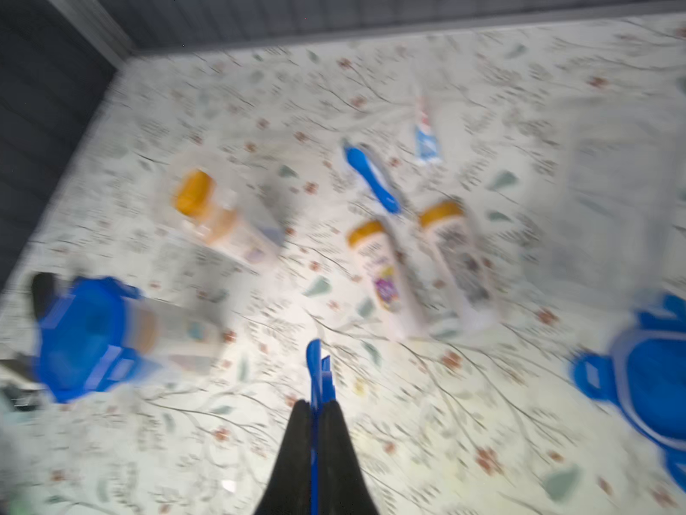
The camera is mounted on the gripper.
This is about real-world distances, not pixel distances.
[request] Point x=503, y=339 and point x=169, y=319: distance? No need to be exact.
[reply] The distance is about 315 millimetres.
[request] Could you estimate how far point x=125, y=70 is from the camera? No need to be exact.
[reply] I'd estimate 597 millimetres.
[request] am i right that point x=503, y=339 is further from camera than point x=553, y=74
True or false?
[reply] false
